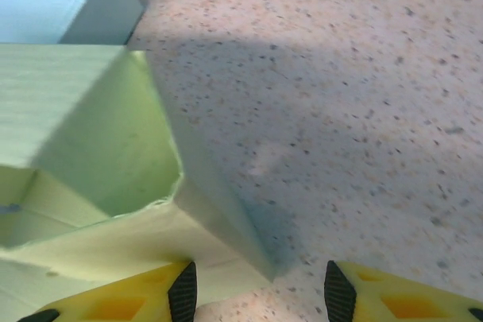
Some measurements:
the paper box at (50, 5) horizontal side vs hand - left
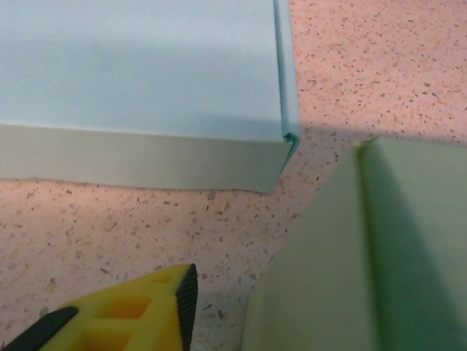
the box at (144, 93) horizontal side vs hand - left
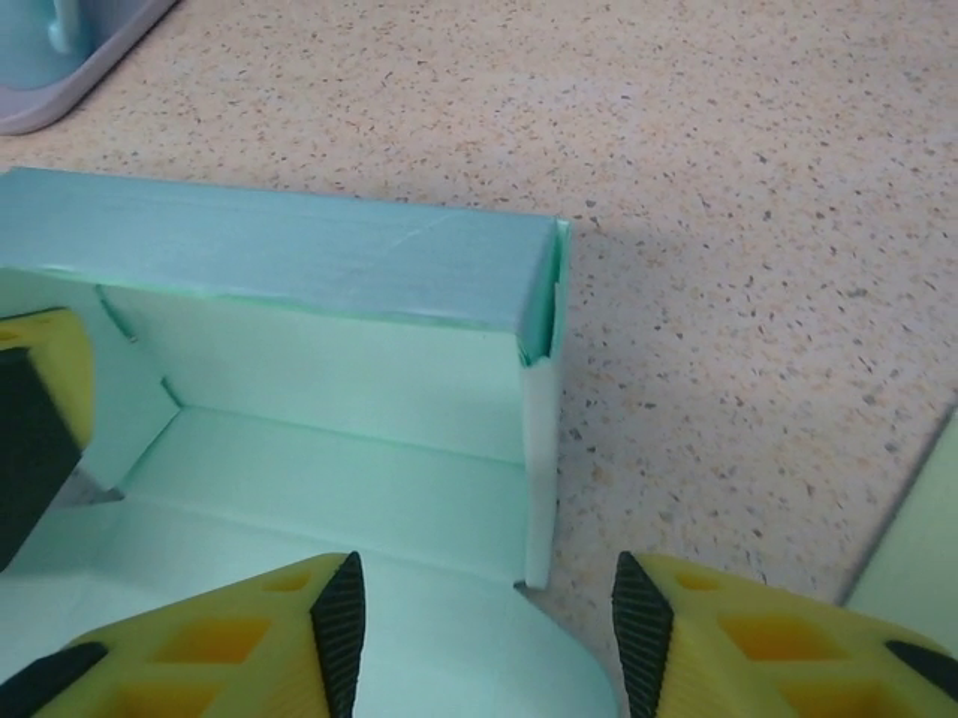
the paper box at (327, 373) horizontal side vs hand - left
